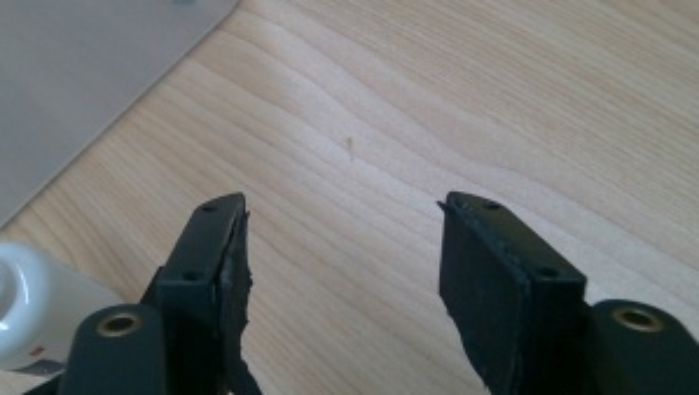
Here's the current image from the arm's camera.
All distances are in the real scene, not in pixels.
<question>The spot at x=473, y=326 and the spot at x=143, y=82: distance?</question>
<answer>They're about 16.0 cm apart.</answer>
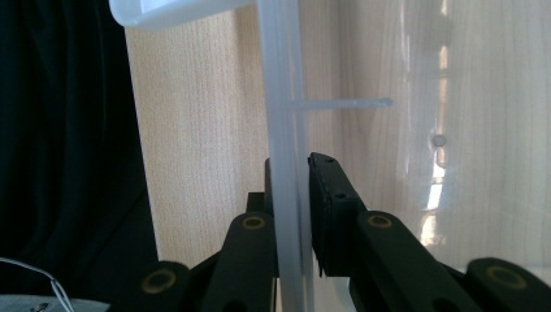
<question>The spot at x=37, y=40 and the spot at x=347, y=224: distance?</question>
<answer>They're about 18.5 cm apart.</answer>
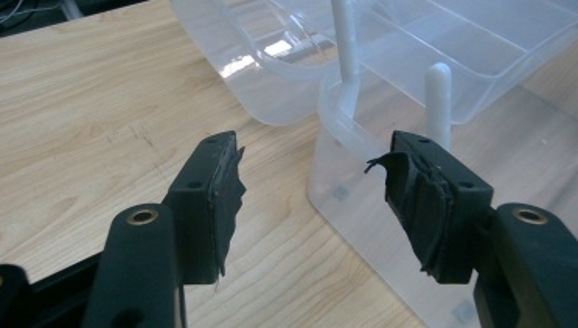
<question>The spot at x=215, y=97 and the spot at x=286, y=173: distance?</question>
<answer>They're about 11.5 cm apart.</answer>
